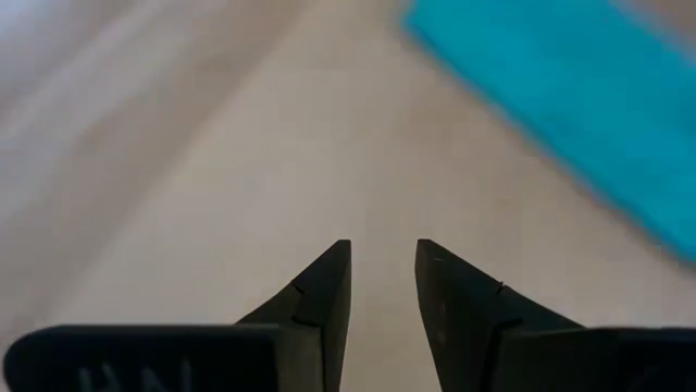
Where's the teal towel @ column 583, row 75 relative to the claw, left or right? Right!
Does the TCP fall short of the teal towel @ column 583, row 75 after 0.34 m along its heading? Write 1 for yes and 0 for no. 0
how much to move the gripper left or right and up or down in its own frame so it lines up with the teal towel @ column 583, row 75 Right by 0.156 m, then up by 0.054 m
